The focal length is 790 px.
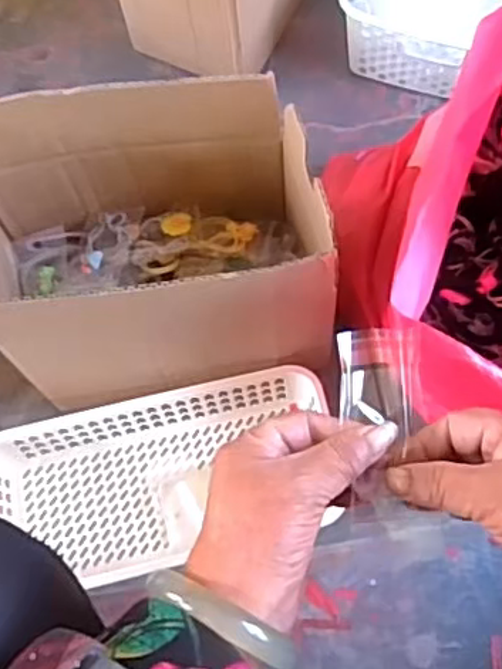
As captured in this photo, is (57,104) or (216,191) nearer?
(57,104)

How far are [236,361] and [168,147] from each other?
0.170m

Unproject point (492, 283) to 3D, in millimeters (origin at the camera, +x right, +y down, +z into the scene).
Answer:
(185, -39, 587)

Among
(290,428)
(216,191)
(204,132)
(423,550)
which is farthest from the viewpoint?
(423,550)

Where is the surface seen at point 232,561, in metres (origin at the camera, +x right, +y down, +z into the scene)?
(-0.007, 0.098, 0.345)

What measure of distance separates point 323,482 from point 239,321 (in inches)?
8.28

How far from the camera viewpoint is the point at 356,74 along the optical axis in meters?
0.795

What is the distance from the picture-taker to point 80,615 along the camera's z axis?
1.451 feet

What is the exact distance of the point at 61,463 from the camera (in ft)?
2.152

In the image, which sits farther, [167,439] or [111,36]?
[111,36]

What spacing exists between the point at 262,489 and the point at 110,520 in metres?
0.328

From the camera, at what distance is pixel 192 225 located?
2.049 feet

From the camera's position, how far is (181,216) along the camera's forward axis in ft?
2.069

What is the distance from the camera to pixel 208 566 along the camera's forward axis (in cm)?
35.3

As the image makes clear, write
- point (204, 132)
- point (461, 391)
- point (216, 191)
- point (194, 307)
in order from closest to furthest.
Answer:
point (461, 391), point (194, 307), point (204, 132), point (216, 191)

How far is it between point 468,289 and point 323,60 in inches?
13.33

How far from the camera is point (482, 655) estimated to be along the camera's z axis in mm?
744

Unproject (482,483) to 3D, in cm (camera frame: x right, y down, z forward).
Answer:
(10.4, 6.7, 34.4)

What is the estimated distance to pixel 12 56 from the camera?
2.749ft

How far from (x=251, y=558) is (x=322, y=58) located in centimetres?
60.6

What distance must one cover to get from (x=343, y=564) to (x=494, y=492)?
47.4 centimetres

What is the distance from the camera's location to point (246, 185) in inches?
25.06
